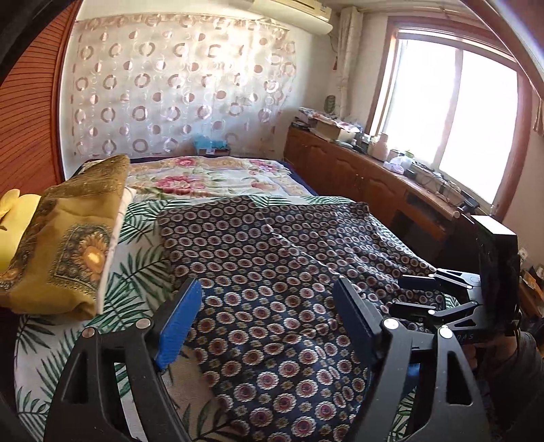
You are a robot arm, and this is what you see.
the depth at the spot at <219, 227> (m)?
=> Somewhere near 0.29 meters.
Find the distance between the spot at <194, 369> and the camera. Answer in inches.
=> I'd say 6 inches.
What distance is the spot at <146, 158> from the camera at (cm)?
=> About 119 centimeters from the camera.
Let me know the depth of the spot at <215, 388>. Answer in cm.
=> I'd estimate 13 centimeters.
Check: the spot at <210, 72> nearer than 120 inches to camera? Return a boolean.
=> True
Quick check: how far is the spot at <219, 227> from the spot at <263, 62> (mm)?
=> Estimated: 2078 millimeters.
